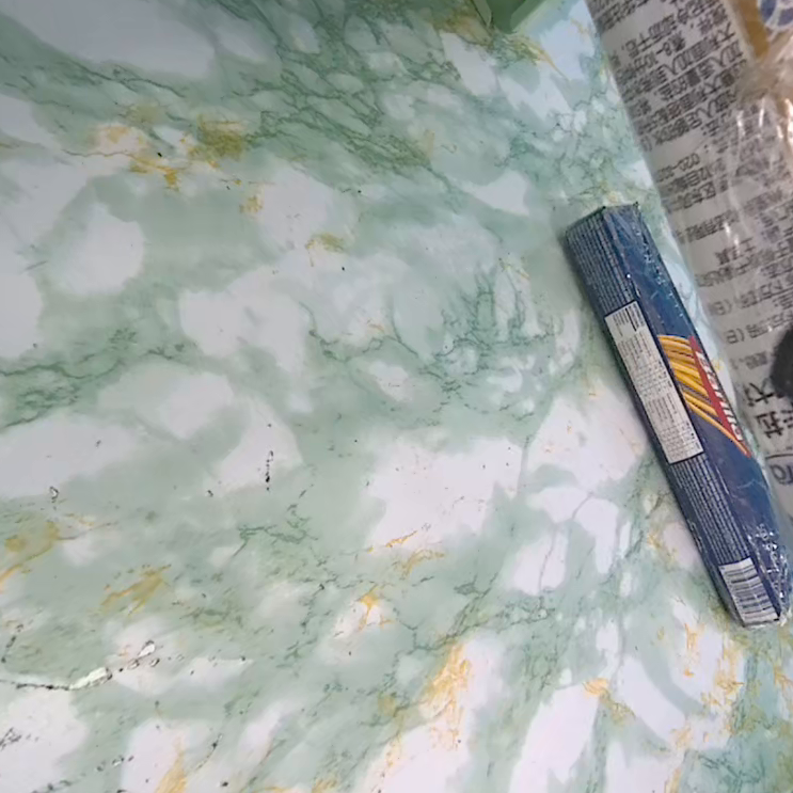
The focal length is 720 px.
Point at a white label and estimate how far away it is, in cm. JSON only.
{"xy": [640, 354], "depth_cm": 45.7}
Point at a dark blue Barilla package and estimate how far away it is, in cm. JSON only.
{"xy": [711, 465], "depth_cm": 44.5}
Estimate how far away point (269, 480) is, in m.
0.27
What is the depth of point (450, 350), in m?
0.37
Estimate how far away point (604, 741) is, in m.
0.35
